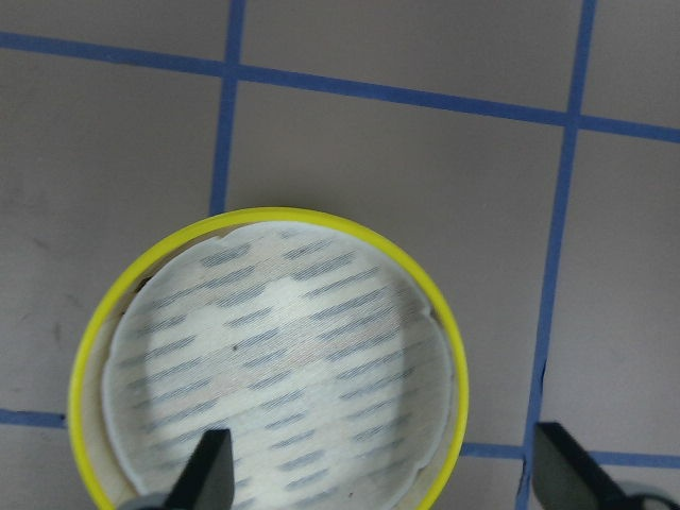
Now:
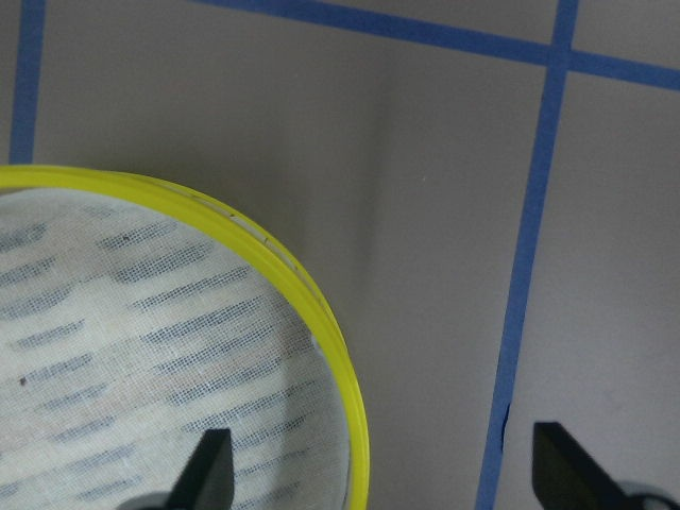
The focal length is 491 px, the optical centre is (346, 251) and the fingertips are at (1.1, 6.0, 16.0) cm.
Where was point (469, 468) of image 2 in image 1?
[519, 406]
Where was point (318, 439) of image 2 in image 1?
[424, 381]
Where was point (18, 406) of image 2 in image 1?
[232, 364]
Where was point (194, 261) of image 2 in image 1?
[346, 265]
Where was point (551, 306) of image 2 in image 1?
[572, 291]
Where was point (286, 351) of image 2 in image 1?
[403, 322]
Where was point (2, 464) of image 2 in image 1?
[218, 406]
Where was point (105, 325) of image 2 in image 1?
[287, 309]
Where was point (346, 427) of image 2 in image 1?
[449, 368]
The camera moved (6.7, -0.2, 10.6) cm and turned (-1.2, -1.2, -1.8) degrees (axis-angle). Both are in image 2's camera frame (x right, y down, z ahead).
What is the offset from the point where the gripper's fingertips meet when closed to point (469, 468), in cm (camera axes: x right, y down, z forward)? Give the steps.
In image 1: (519, 406)
Lens distortion: small
With the camera's turn undone = (519, 406) rotated by (1.2, 1.2, 1.8) degrees = (525, 401)
Parallax in y = 401 - 468 = -67 px
Pixels from centre = 401 - 251 = 150 px
Depth = (focal length * move down - pixels from centre * move ahead) / parallax = (491 * (-0.2) - 150 * 10.6) / (-67) = (-98.2 - 1590) / (-67) = -1688.2 / (-67) = 25.2 cm
Right of the camera = (x - centre x) * depth / focal length = (469 - 346) * 25.2 / 491 = 6.3 cm
Down from the camera = (y - centre y) * depth / focal length = (468 - 251) * 25.2 / 491 = 11.1 cm
From the fingertips = (right, down, depth) - fingertips = (6.3, 11.1, 25.2) - (1.1, 6.0, 16.0) = (5.2, 5.1, 9.2) cm
Between the fingers? no
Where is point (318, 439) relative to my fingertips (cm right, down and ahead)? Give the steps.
In image 1: (424, 381)
Lens distortion: small
With the camera's turn undone = (424, 381) rotated by (1.2, 1.2, 1.8) degrees = (430, 373)
Parallax in x = 430 - 318 = 112 px
Pixels from centre = 430 - 346 = 84 px
Depth = (focal length * move right - pixels from centre * move ahead) / parallax = (491 * 6.7 - 84 * 10.6) / 112 = (3289.7 - 890.4) / 112 = 2399.3 / 112 = 21.4 cm
Right of the camera = (x - centre x) * depth / focal length = (318 - 346) * 21.4 / 491 = -1.2 cm
Down from the camera = (y - centre y) * depth / focal length = (439 - 251) * 21.4 / 491 = 8.2 cm
From the fingertips = (right, down, depth) - fingertips = (-1.2, 8.2, 21.4) - (1.1, 6.0, 16.0) = (-2.3, 2.2, 5.4) cm
Between the fingers? no
